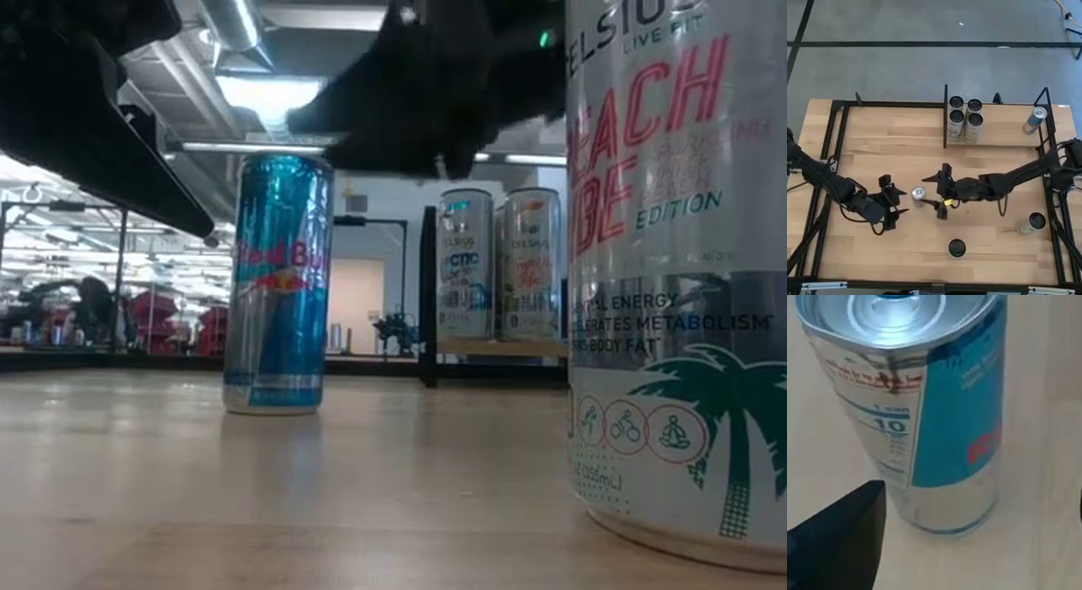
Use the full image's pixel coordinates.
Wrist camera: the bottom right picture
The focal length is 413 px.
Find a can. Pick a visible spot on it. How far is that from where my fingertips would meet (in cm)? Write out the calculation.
Where the fingertips would meet: pixel (981, 497), depth ≈ 11.0 cm
Can: pixel (908, 370), depth ≈ 9.9 cm
Forward = object depth − fingertip depth = 9.9 − 11.0 = -1.1 cm
Right of the fingertips ≈ -1.8 cm
Down from the fingertips ≈ -3.2 cm
Distance = √(forward² + right² + down²) = √((-1.1)² + (-1.8)² + (-3.2)²) = 3.8 cm
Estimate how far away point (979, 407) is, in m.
0.12
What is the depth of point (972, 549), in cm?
19.6
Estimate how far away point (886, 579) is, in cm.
19.2
